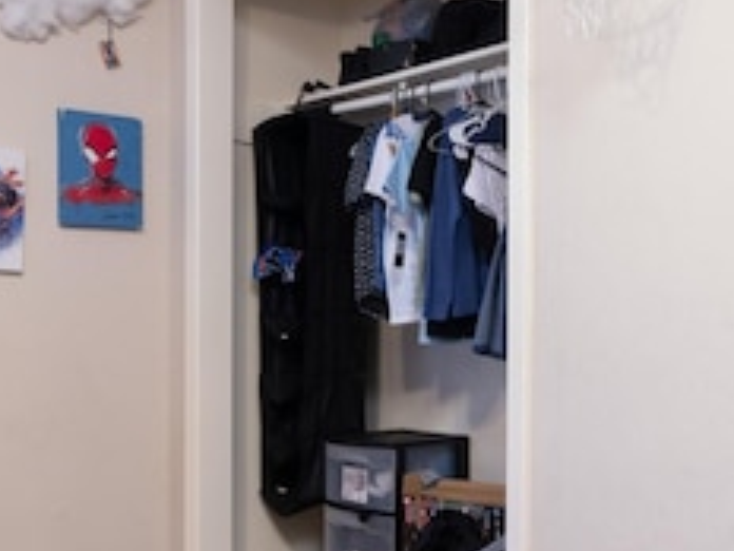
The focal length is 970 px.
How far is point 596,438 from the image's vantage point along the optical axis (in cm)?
175

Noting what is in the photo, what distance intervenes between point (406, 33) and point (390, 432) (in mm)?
1245

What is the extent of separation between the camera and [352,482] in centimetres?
289

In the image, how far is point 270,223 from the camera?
306 centimetres

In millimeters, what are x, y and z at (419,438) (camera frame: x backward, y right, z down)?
(-2881, 162, 493)

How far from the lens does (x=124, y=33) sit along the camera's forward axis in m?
2.85

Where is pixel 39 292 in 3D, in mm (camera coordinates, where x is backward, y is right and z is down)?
(-2648, -862, 54)

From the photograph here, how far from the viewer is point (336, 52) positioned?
11.3 ft

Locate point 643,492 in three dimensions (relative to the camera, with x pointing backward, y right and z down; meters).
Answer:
(-1.67, 0.49, 0.38)

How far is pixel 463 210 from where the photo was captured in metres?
2.54

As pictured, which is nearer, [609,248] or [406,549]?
[609,248]

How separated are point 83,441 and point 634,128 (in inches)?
69.2

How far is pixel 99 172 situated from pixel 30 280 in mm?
356

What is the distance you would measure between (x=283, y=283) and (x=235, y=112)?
57cm

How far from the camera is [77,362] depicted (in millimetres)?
2721

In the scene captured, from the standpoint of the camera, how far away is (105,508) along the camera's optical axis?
2751 millimetres

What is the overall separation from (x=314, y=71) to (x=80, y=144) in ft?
3.10

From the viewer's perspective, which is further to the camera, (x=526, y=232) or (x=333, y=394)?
(x=333, y=394)

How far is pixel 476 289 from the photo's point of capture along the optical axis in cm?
255

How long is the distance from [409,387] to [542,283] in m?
1.39

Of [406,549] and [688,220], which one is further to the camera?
[406,549]
